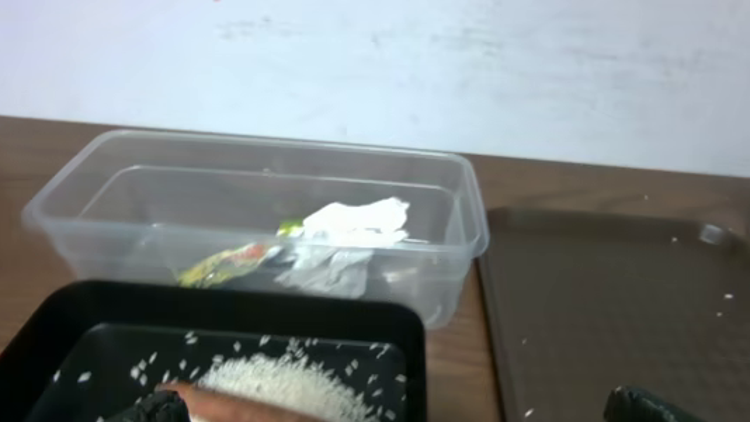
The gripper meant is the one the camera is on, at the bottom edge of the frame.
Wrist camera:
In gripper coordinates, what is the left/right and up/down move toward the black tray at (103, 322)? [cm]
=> Shift 22.8 cm left and 13.3 cm down.
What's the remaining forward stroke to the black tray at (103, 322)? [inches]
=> Roughly 8.7 in ahead of the tips.
